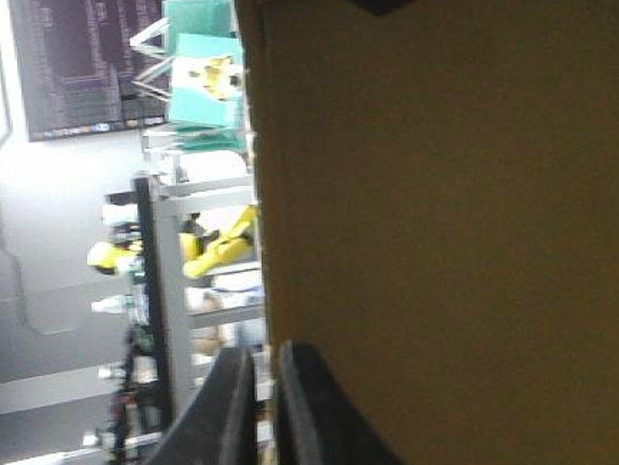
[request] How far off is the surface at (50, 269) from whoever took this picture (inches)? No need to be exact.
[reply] Maybe 179 in.
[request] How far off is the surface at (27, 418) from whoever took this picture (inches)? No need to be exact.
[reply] Maybe 174 in.
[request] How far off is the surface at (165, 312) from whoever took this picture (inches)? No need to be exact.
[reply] Maybe 75 in.
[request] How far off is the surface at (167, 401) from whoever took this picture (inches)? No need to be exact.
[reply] Maybe 76 in.
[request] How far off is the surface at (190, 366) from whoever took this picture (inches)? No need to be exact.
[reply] Maybe 80 in.
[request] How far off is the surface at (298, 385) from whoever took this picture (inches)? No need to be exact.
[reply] Maybe 4 in.
